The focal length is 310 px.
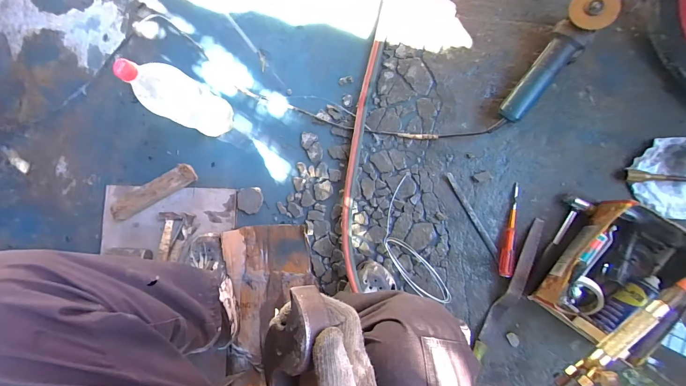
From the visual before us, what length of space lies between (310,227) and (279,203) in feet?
0.32

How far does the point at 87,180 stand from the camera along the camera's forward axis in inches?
32.97

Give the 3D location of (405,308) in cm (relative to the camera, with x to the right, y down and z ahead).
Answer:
(6.0, 11.1, 30.0)

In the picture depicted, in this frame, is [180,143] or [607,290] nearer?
[607,290]

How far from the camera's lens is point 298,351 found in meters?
0.24

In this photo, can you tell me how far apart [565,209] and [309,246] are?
56.6 cm

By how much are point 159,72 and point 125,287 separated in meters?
0.36

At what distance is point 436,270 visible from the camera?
701mm

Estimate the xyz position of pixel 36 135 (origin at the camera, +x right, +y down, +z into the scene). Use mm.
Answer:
(-847, -159, 865)

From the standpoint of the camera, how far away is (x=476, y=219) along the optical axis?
0.69 metres

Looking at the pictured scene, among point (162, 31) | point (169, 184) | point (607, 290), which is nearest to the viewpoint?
point (607, 290)

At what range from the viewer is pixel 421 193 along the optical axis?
70.9cm

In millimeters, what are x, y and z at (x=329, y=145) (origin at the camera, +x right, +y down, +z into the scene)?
(-32, -113, 750)

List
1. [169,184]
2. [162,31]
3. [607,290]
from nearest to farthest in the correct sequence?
1. [607,290]
2. [169,184]
3. [162,31]

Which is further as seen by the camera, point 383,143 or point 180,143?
point 180,143

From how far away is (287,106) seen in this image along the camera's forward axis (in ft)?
2.53

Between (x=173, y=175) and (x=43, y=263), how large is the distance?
432 millimetres

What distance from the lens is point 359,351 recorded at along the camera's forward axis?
0.26m

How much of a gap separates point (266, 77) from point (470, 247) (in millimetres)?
633

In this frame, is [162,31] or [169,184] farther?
[162,31]

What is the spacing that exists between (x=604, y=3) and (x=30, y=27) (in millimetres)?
1443

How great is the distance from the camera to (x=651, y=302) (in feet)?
1.84

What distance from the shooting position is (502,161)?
2.281ft
